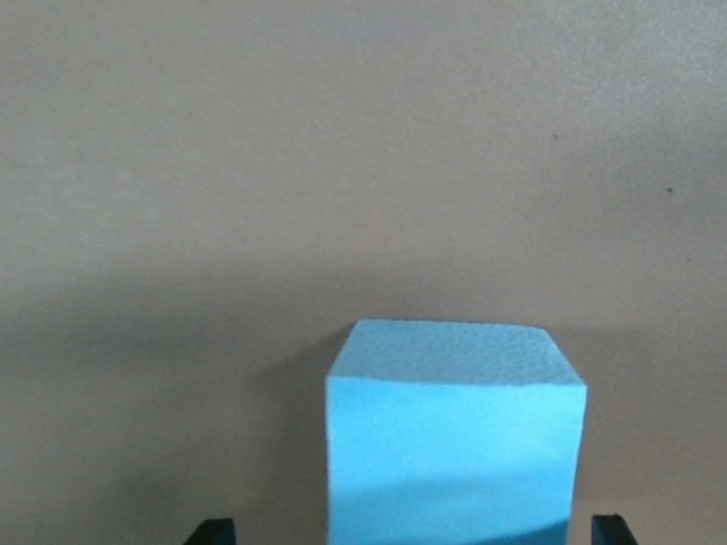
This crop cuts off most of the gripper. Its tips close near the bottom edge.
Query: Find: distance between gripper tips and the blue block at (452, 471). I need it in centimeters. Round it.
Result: 4
